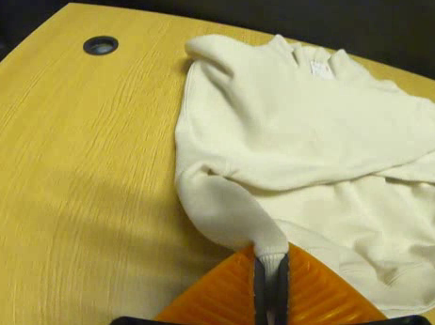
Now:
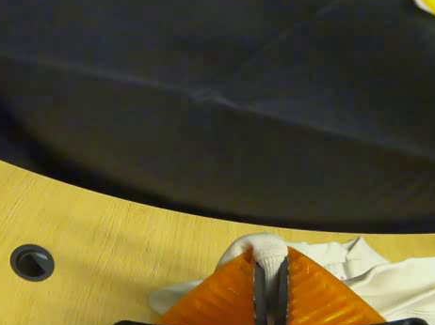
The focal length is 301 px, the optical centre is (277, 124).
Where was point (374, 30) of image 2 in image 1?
out of view
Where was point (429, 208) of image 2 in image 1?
[394, 39]
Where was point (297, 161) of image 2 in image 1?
out of view
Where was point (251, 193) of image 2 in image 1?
[261, 6]
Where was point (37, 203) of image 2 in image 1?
[108, 19]
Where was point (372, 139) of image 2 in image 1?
out of view
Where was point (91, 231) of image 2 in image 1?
[150, 28]
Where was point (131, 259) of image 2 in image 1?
[178, 39]
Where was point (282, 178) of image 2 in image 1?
out of view
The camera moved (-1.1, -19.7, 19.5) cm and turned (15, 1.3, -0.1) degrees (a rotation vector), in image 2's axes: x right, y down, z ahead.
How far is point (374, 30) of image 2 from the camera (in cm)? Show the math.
In image 1: out of view, so can't triangulate
Depth by eye ~ 25.0 cm
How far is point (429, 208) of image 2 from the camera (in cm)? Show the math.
In image 1: (394, 39)
Lens distortion: too large to triangulate
Depth by eye ~ 41.5 cm
